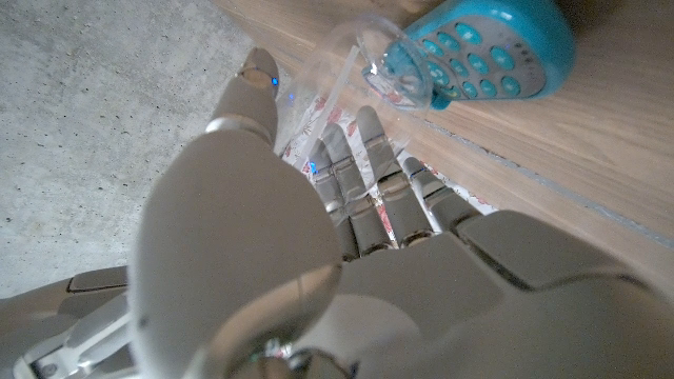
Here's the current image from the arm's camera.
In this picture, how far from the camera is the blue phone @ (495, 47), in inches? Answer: Approximately 3.6 inches.
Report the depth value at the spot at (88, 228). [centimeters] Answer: Around 72.4 centimeters.
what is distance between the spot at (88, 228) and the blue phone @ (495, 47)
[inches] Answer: Estimated: 41.0 inches.
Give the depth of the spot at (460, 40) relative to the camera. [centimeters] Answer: Roughly 9.9 centimeters.
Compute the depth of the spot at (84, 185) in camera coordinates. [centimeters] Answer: Approximately 66.0 centimeters.
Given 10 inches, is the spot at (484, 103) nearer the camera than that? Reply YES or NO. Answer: YES
